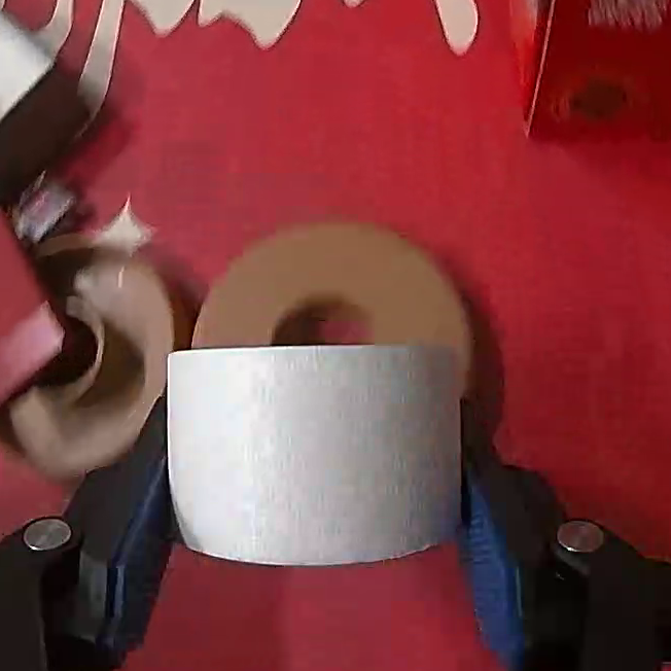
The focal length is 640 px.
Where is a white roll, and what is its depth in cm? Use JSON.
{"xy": [306, 455], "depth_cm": 7.8}
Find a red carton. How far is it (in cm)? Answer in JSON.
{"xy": [643, 32], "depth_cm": 15.7}
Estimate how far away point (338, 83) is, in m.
0.238
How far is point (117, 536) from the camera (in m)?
0.075
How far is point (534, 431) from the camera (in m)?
0.175
